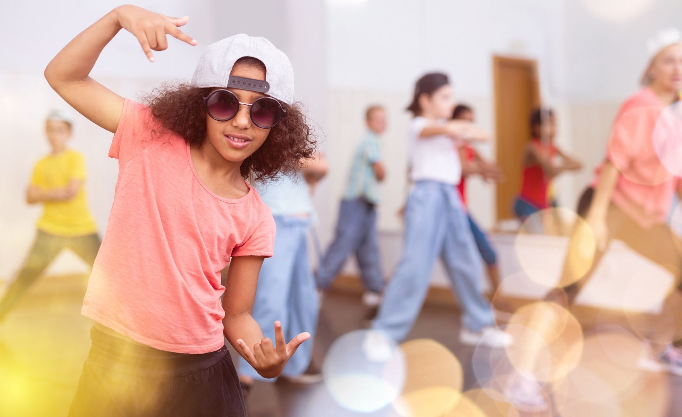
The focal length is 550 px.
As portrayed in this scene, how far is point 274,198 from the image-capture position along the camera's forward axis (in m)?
2.82

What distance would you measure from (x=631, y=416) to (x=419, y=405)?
3.04ft

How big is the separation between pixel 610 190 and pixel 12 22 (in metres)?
2.67

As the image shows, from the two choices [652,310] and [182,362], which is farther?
[652,310]

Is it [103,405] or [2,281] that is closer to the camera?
[103,405]

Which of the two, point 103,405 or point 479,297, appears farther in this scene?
point 479,297

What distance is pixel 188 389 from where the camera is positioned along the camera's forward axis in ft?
3.69

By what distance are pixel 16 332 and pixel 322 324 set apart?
2144 millimetres

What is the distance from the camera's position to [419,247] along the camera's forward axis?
3.36 metres

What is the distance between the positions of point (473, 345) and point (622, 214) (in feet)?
4.24

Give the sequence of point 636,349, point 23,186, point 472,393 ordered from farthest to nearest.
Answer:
point 23,186, point 636,349, point 472,393

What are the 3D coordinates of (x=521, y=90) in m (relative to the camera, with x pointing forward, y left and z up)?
(5.01, -1.66, 1.09)

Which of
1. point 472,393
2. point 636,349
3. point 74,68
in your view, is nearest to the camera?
point 74,68

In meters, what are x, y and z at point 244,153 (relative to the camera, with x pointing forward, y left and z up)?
(1.14, 0.20, 0.12)

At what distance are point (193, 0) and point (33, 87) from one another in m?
1.64

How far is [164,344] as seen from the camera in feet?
3.61

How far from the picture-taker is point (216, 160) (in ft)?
3.86

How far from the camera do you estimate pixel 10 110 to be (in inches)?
171

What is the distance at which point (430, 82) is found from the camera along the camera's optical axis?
344cm

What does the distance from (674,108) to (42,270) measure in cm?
380

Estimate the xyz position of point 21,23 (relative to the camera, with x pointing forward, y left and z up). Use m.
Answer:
(1.89, 1.10, 0.64)

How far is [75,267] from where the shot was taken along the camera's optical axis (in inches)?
200

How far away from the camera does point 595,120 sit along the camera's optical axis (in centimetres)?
448
